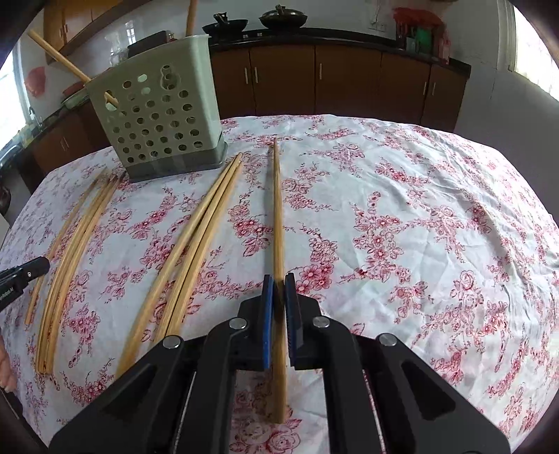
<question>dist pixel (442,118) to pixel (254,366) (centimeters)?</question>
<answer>182.4</answer>
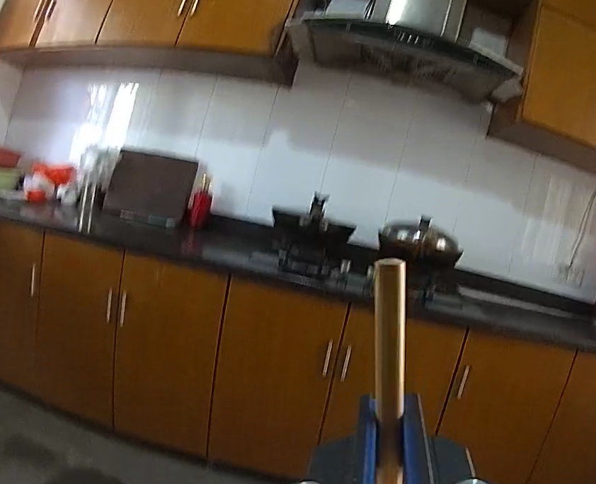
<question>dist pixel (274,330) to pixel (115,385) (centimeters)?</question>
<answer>63.9</answer>
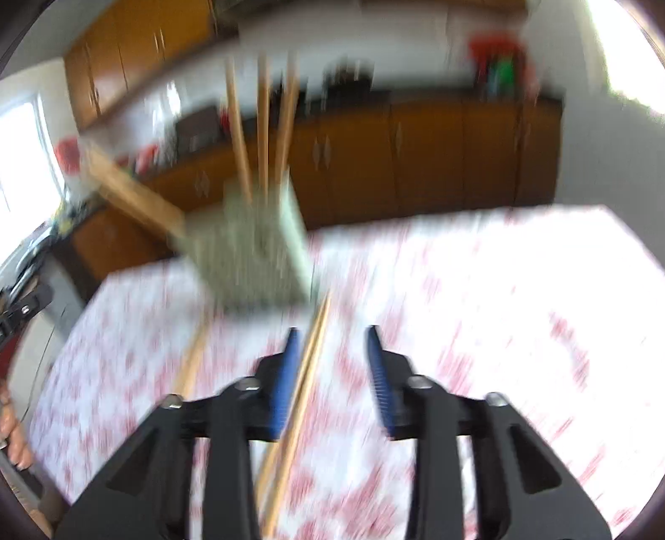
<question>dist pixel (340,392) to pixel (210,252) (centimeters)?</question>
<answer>18.7</answer>
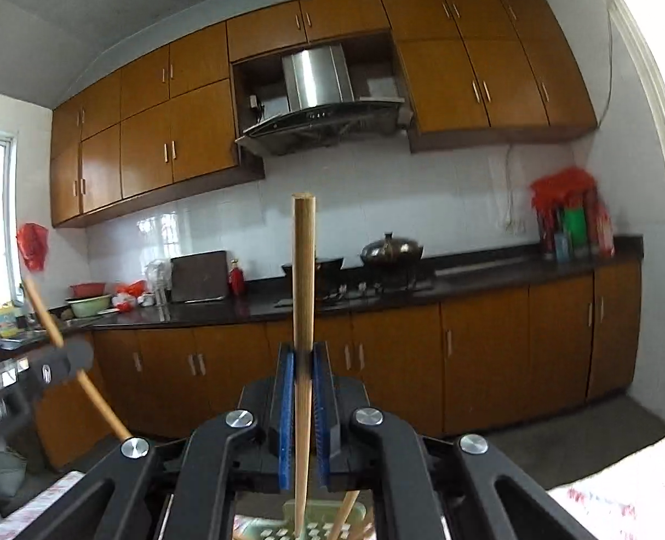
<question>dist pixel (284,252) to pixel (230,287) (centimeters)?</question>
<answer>39.0</answer>
